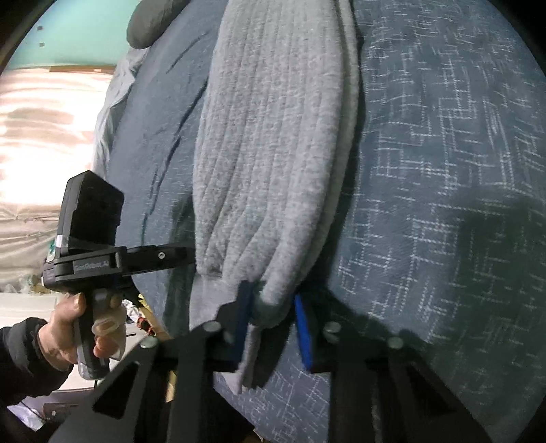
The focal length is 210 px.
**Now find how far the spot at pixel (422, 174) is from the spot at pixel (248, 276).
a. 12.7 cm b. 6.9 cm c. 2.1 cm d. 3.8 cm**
a.

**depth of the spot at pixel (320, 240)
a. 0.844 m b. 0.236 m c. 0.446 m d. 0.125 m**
d.

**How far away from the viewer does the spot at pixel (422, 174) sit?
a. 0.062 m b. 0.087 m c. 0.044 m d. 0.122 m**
b.

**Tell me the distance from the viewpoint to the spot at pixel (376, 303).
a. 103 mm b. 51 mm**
a.

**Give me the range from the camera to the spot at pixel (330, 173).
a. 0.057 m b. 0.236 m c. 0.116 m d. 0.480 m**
c.

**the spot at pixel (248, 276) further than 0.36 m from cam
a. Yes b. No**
b.

